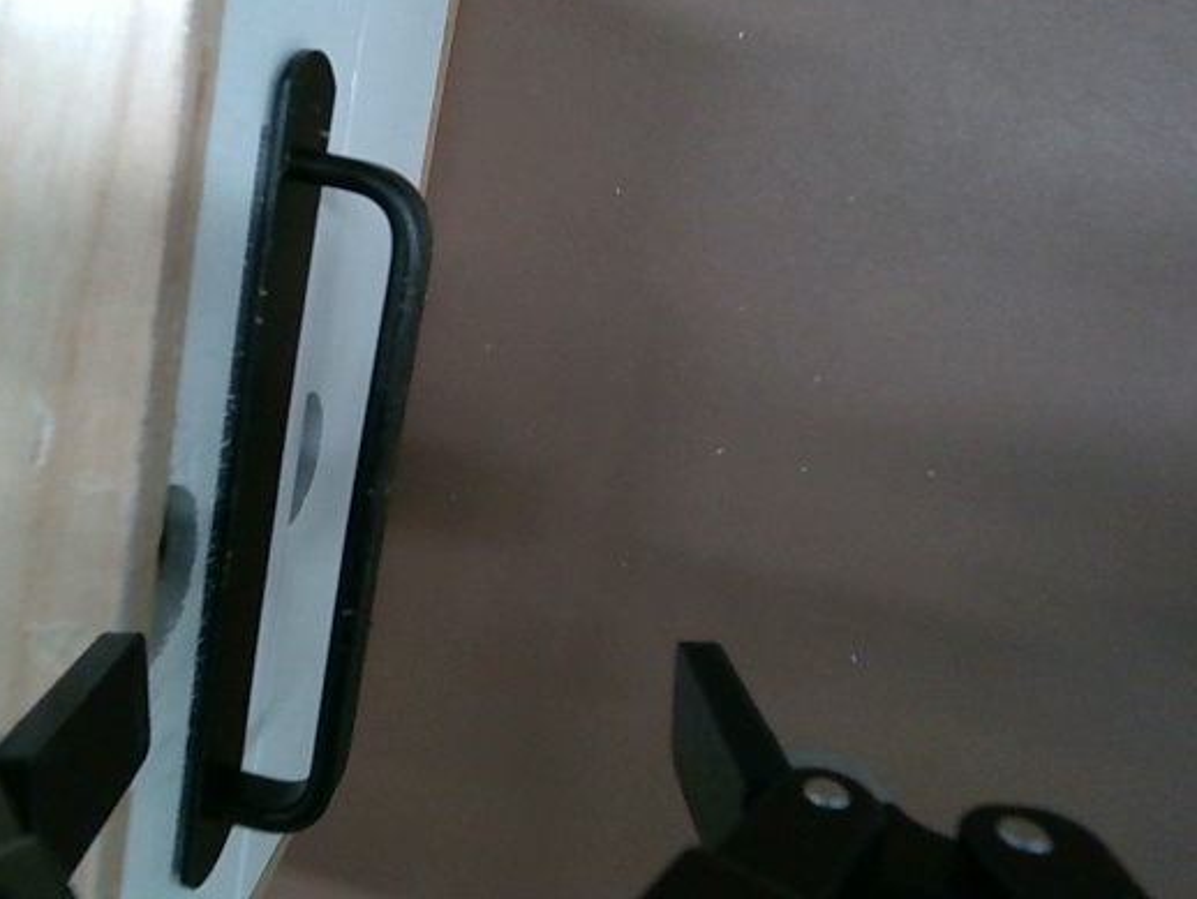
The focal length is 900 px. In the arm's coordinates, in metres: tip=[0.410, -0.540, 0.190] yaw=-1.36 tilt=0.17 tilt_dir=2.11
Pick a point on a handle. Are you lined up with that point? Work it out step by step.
Handle: at (382, 463)
Spot straight below the gripper: (522, 437)
Gap right in the image ≈ -0.012 m
Gap up in the image ≈ 0.034 m (measured parallel to the ground, though from here the point appears below the landing spot)
Image right, in the arm's axes = (cos(yaw), sin(yaw)) = (cos(-1.36), sin(-1.36)) = (0.209, -0.978)
Image up, in the arm's axes = (-sin(yaw), cos(yaw)) = (0.978, 0.209)
Move = gap right × image right + gap up × image up = -0.012 × (0.209, -0.978) + 0.034 × (0.978, 0.209) = (0.031, 0.019) m
New position = tip + move = (0.410, -0.540) + (0.031, 0.019) = (0.441, -0.521) m
Length of the move = √(0.031² + 0.019²) = 0.036 m
Lined up (within 0.02 m)? 0.036 ≥ 0.02, so no
